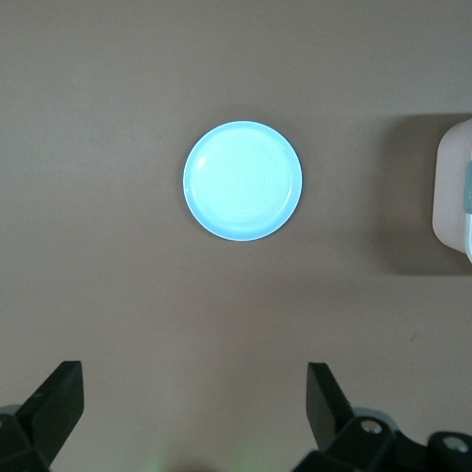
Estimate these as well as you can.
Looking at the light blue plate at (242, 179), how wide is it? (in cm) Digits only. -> 18.6
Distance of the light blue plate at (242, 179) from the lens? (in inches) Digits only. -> 24.1
